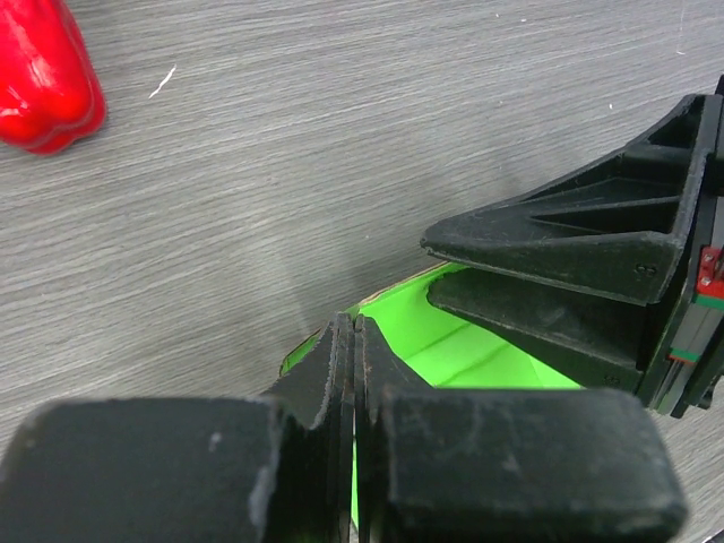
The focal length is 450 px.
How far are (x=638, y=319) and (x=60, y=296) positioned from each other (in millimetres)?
252

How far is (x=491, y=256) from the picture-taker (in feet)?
0.483

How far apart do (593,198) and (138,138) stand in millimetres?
227

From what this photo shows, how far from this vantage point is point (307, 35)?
0.918 feet

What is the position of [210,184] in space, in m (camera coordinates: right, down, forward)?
(-0.084, -0.049, 0.246)

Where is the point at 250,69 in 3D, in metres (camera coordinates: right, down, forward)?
(-0.068, -0.123, 0.266)

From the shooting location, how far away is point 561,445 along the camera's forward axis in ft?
0.104

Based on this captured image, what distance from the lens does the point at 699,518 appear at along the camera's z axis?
10.88 inches

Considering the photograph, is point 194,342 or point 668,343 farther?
point 194,342

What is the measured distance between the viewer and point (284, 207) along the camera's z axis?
253 millimetres

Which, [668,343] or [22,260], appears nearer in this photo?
[668,343]

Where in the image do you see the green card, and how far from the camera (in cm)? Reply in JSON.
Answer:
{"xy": [475, 354], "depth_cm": 25.4}

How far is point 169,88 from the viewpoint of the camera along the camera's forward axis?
251mm

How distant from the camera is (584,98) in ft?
1.060

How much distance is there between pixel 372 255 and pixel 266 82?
123mm

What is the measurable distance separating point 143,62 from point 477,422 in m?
0.287

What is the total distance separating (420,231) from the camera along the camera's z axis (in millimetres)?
270

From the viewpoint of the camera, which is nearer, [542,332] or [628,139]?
[542,332]
